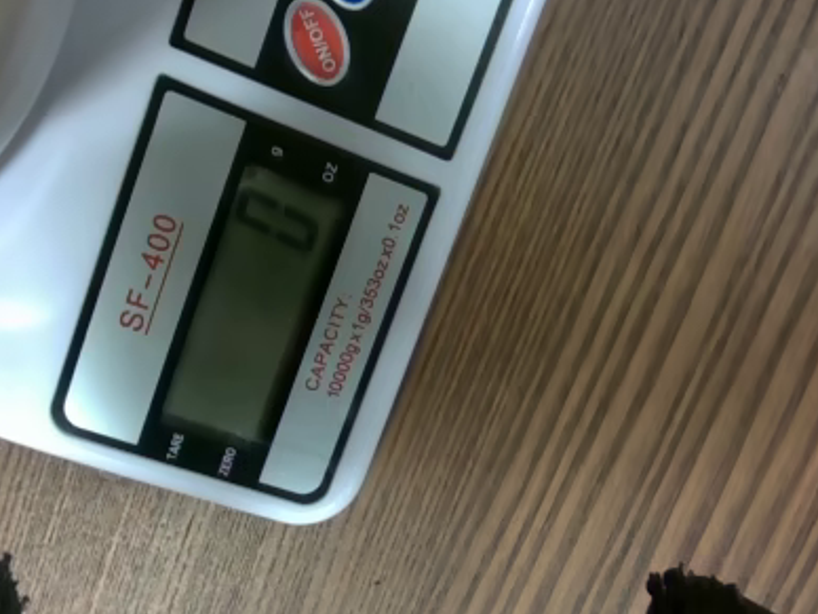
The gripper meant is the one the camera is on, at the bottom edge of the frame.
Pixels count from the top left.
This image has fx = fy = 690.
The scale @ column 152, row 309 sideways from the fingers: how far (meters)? left by 0.037
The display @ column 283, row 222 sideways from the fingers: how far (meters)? left by 0.013
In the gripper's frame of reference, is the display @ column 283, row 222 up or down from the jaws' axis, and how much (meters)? up by 0.039
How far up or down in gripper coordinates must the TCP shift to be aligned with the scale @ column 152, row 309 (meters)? up by 0.025
